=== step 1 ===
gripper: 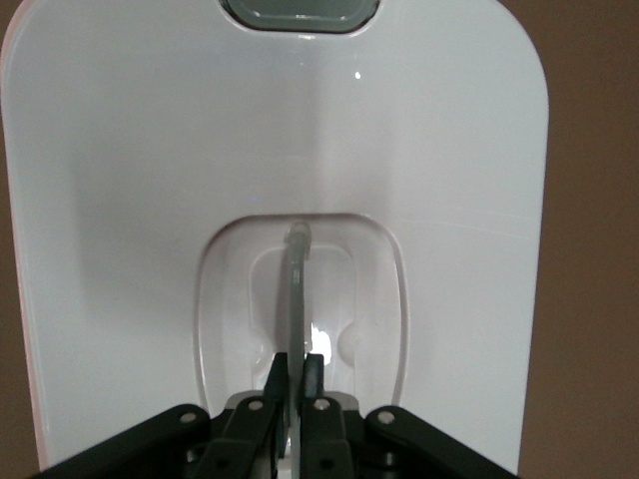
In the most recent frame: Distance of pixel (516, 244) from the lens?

About 18.2 centimeters.

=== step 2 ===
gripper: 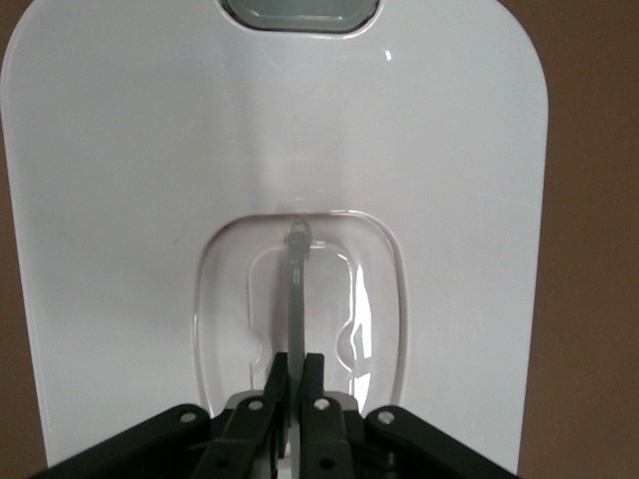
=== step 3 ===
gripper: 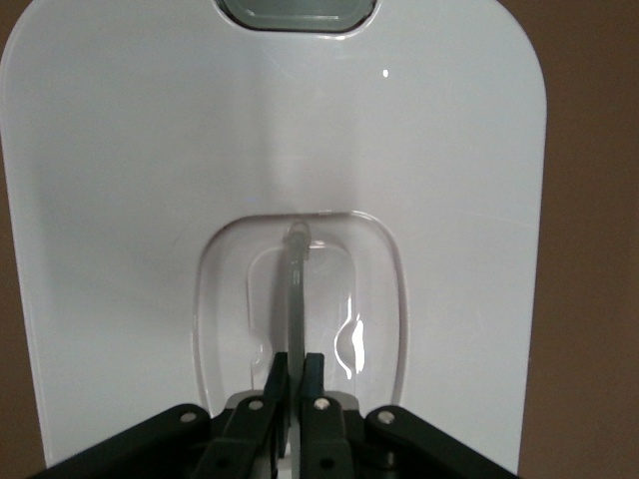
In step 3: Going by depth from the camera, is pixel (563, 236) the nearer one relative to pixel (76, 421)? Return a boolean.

False

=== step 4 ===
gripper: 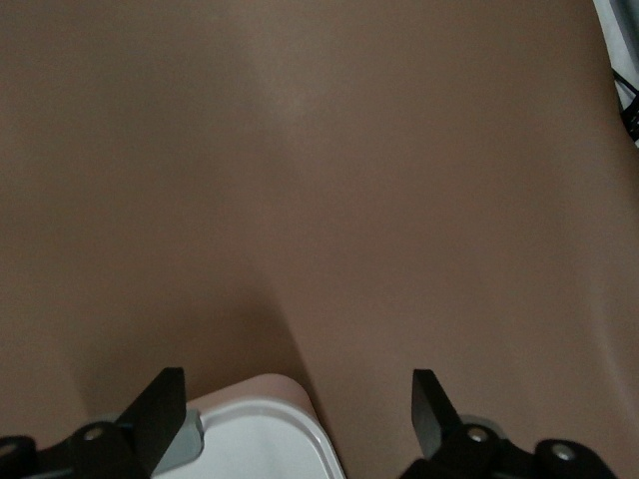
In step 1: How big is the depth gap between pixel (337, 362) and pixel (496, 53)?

I'd say 2.6 centimeters.

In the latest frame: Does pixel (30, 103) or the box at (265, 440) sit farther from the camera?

Pixel (30, 103) is deeper.

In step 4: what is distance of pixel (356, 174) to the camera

Its depth is about 44.1 centimeters.

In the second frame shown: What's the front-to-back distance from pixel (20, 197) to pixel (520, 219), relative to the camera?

Roughly 3.3 centimeters.

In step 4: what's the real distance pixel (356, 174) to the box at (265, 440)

I get 28.5 centimeters.

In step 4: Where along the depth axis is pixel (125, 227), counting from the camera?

I'd say 43.6 centimeters.

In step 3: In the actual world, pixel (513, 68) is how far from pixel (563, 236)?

Around 20.9 centimeters, point to point.

